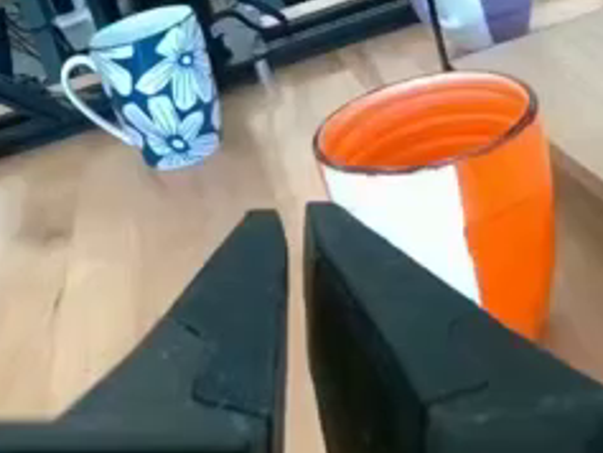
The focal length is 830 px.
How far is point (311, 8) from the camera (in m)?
0.90
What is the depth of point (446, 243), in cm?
29.9
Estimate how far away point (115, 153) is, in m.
0.69
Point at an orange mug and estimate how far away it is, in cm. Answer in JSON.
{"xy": [454, 220], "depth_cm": 29.6}
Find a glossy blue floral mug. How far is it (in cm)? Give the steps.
Position in the image: (148, 54)
Edges: (119, 20), (169, 170)
Apparent size = sqrt((169 - 119)^2 + (170 - 20)^2) = 158 px
True size: about 11.7 cm
Depth = focal length * true size / apparent size = 830 * 11.7 / 158 = 61.5 cm
